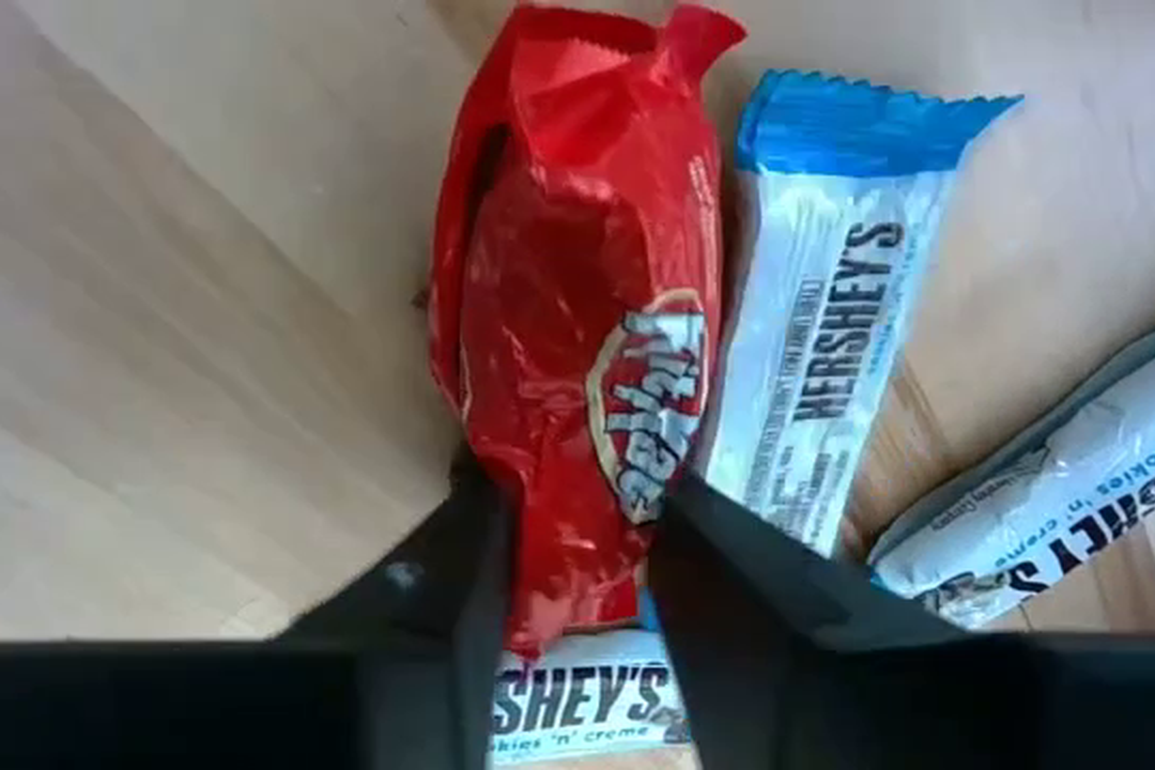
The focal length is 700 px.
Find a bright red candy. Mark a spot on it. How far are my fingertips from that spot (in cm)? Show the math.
Where the fingertips would meet: at (595, 501), depth ≈ 10.9 cm
Bright red candy: at (574, 285), depth ≈ 7.8 cm
Forward = object depth - fingertip depth = 7.8 - 10.9 = -3.1 cm
Right of the fingertips ≈ -0.5 cm
Down from the fingertips ≈ -2.9 cm
Straight-line distance = sqrt(forward^2 + right^2 + down^2) = sqrt((-3.1)^2 + (-0.5)^2 + (-2.9)^2) = 4.3 cm
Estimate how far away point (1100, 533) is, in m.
0.123
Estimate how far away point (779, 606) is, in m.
0.063
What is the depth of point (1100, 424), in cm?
12.0
